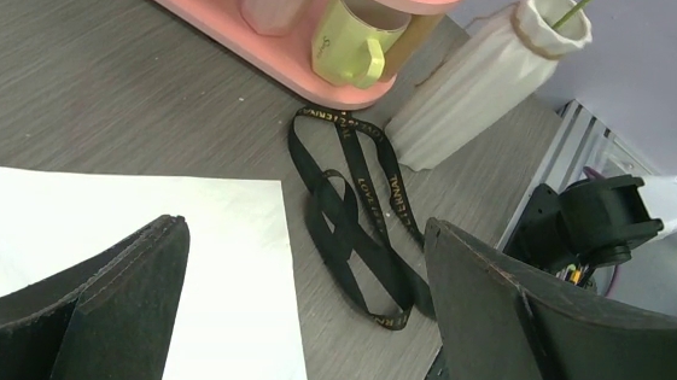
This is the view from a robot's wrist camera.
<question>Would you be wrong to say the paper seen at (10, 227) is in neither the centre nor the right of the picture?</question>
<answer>no</answer>
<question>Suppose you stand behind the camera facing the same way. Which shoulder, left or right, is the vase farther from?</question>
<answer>left</answer>
